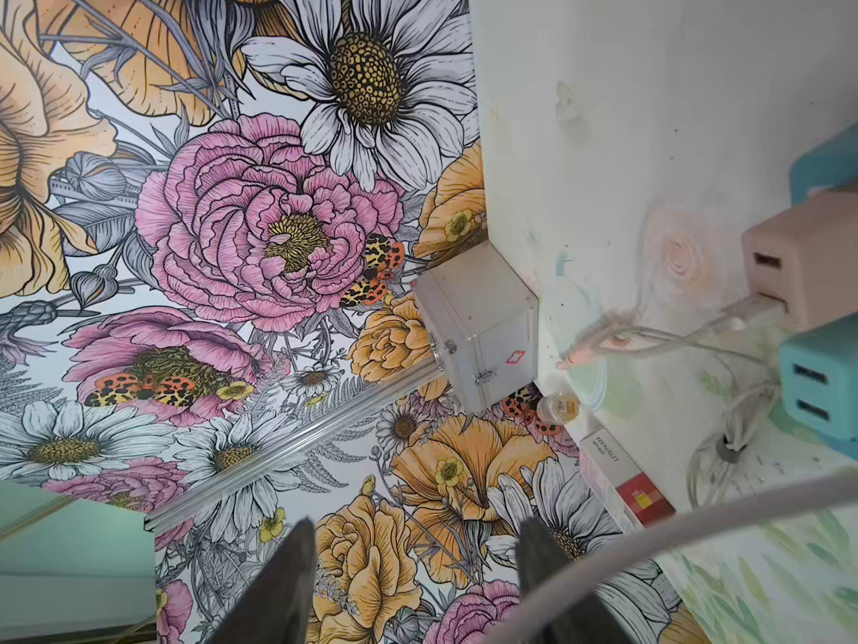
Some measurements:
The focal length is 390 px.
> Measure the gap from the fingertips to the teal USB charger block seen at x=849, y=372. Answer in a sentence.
The gap from the gripper tips to the teal USB charger block seen at x=849, y=372 is around 18.1cm.
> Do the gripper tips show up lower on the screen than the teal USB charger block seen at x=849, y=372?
Yes.
